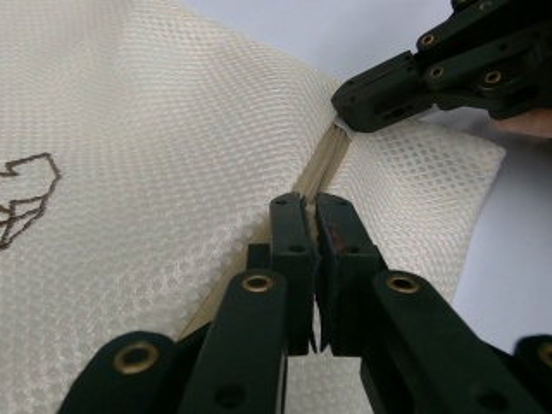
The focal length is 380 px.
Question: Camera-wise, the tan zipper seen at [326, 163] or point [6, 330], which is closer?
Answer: Should be point [6, 330].

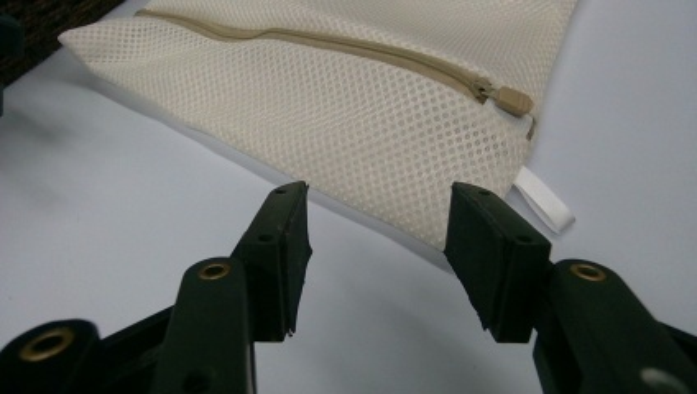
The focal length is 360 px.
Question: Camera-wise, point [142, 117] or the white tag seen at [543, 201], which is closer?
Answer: Should be the white tag seen at [543, 201].

